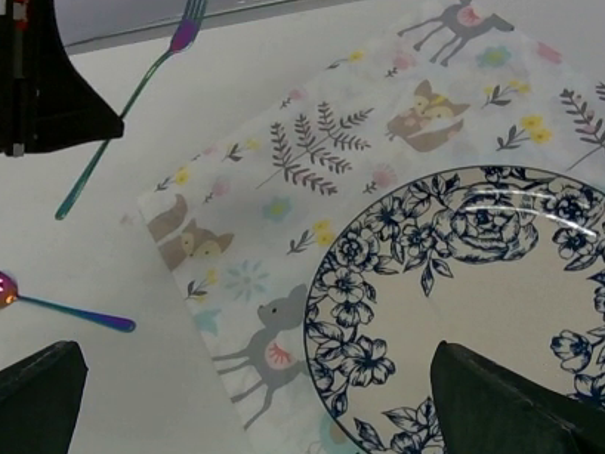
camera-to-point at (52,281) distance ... 21 in
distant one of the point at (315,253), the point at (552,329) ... the point at (315,253)
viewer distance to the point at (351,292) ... 16 in
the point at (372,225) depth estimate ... 17 in
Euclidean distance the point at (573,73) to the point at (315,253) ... 9 in
